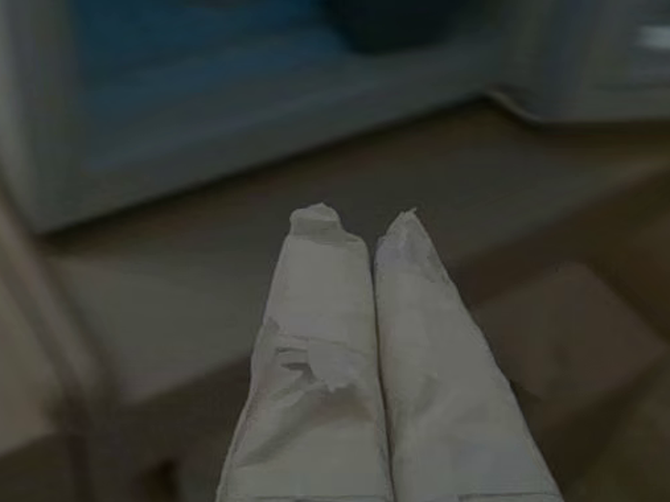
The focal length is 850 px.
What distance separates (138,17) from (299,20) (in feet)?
0.35

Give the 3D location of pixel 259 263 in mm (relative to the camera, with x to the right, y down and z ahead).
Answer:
(-45, 8, 509)

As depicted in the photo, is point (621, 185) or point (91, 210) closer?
point (91, 210)

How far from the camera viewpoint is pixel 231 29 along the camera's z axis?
0.57 meters

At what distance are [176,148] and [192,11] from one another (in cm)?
12.9

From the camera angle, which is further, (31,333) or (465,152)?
(465,152)

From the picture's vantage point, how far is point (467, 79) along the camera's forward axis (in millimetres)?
602

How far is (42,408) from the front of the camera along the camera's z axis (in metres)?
0.41

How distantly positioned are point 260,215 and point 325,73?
0.338 ft

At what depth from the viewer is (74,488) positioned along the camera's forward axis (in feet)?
1.52

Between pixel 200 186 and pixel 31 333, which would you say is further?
pixel 200 186

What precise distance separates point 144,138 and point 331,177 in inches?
5.19

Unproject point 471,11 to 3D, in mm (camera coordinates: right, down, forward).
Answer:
(94, -167, 625)

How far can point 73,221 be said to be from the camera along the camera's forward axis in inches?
18.97

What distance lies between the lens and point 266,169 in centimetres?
56.2

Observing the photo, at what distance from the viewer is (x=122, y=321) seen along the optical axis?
1.527 feet

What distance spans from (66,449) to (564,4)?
1.342ft

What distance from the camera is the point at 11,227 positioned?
1.520ft

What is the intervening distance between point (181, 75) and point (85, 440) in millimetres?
231

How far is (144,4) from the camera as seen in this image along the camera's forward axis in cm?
57.3

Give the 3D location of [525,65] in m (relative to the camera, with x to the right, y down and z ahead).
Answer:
(0.130, -0.127, 0.617)
